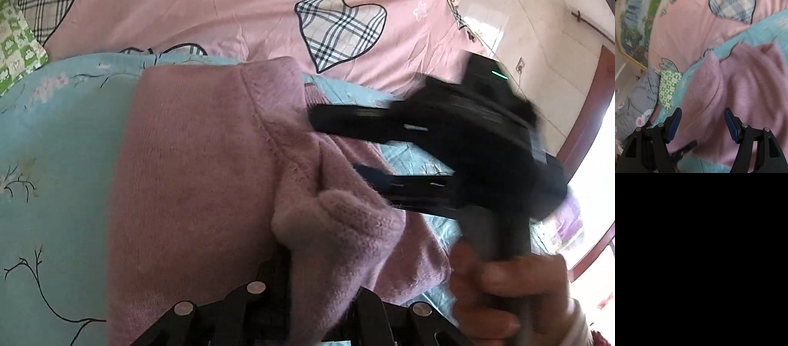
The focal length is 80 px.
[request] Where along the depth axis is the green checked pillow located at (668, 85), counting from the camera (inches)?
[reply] 25.5 inches
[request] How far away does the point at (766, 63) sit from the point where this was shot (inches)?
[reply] 4.9 inches
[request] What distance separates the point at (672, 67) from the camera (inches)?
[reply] 22.8 inches
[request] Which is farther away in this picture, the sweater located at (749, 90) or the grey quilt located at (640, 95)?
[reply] the grey quilt
